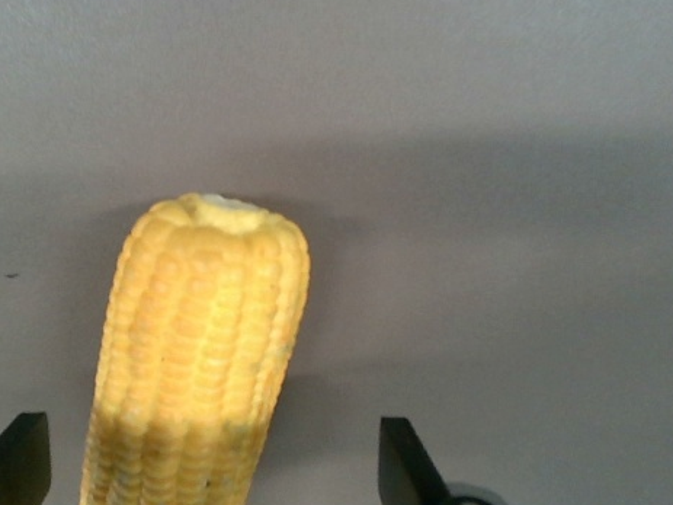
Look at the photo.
How far is it from the fingertips to the corn @ (202,339)? Roughly is fine.
=> 5 centimetres
